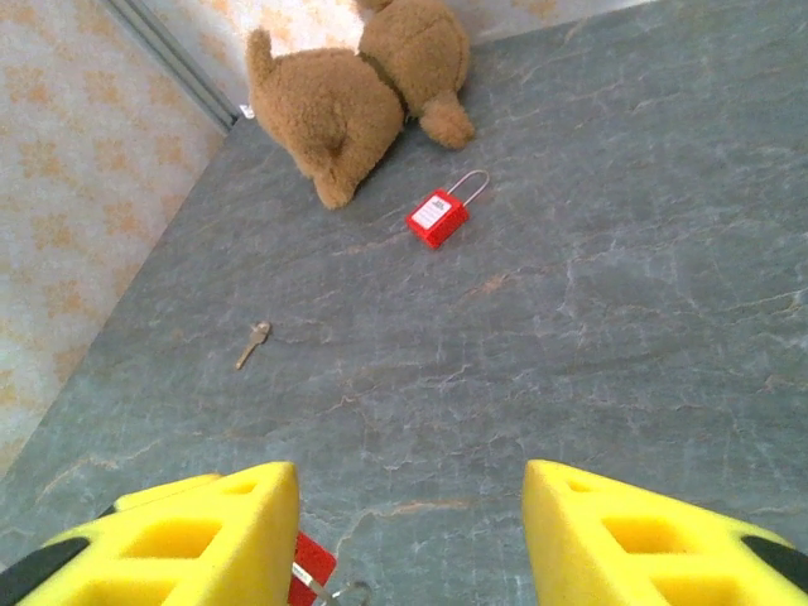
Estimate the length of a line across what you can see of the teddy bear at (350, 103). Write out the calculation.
True size ≈ 22.1 cm
Edges: (264, 128), (466, 70)
Size in pixels = √((466 - 264)² + (128 - 70)²) = 210 px
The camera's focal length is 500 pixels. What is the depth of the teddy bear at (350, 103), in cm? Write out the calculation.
Distance from the camera = focal length × true size / size in pixels = 500 × 22.1 / 210 = 52.6 cm
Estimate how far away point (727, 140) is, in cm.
36.7
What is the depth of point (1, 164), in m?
0.621
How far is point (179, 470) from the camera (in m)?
0.449
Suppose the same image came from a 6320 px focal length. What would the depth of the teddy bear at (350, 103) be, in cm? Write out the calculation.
Distance from the camera = focal length × true size / size in pixels = 6320 × 22.1 / 210 = 665.1 cm
